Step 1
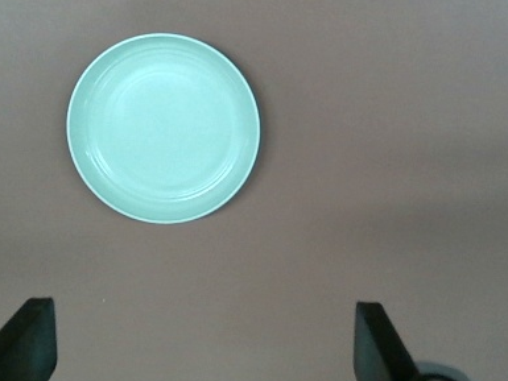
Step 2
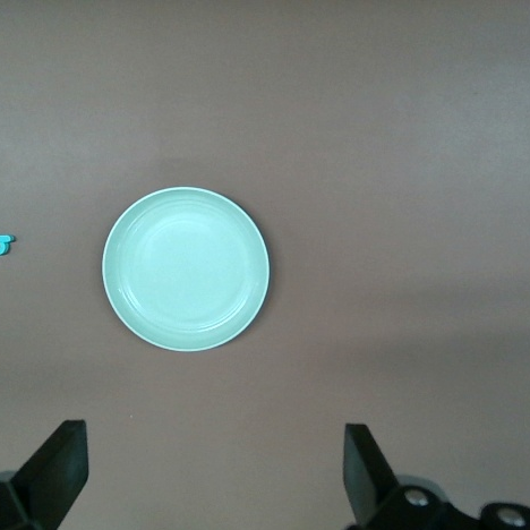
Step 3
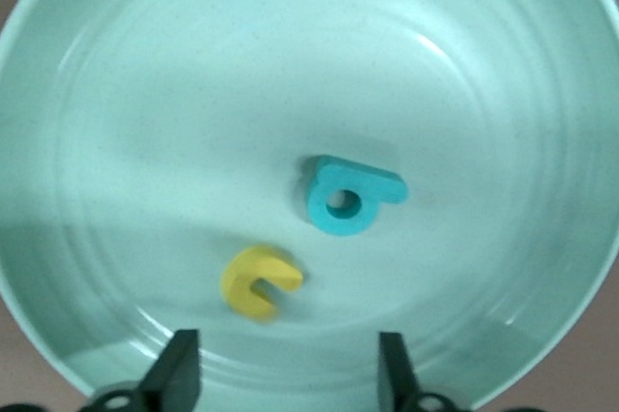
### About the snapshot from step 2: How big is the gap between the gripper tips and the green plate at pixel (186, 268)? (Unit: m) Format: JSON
{"value_m": 0.388}

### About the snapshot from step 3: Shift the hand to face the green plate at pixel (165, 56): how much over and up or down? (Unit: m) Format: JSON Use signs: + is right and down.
{"right_m": -0.035, "down_m": -0.095}

